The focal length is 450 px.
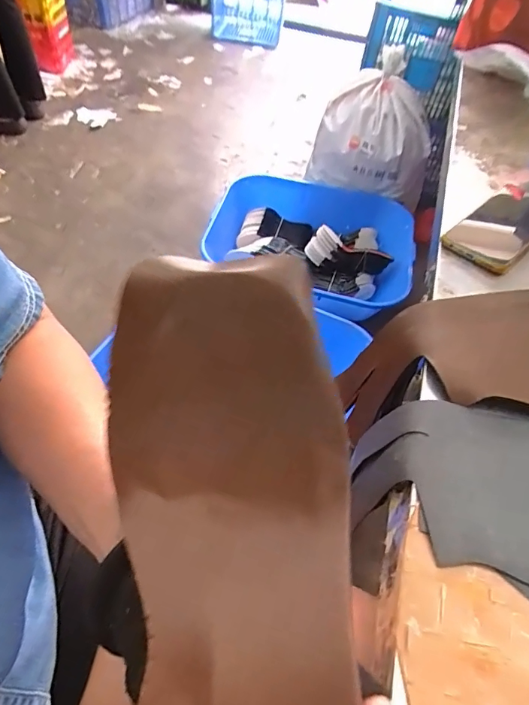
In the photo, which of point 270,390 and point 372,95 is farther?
point 372,95

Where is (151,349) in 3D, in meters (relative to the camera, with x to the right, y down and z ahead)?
(-0.048, -0.001, 0.191)

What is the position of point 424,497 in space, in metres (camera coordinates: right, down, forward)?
(0.108, 0.097, 0.305)

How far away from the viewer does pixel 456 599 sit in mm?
267

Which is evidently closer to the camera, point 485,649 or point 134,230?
point 485,649

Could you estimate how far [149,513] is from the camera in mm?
179

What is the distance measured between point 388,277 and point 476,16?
2.152ft

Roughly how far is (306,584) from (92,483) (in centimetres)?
12.5

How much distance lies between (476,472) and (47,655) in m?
0.315

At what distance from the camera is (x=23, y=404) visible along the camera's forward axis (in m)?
0.264

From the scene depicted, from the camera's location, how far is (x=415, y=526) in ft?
0.960

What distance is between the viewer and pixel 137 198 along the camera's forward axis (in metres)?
1.799

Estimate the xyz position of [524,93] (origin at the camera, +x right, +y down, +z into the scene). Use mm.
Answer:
(423, -421, 738)

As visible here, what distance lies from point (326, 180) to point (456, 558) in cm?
147.5

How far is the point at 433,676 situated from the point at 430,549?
67mm

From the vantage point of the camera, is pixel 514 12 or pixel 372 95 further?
pixel 372 95

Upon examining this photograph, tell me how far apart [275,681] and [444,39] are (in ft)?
6.211

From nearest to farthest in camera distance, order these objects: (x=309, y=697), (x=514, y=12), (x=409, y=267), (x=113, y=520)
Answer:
(x=309, y=697) < (x=113, y=520) < (x=514, y=12) < (x=409, y=267)

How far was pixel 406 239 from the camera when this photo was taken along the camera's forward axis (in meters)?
1.413

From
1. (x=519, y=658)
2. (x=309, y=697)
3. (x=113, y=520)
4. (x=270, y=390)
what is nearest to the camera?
(x=309, y=697)

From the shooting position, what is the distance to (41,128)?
2018 millimetres

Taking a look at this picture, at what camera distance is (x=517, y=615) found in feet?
0.869

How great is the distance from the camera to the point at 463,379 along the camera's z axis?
36.1cm
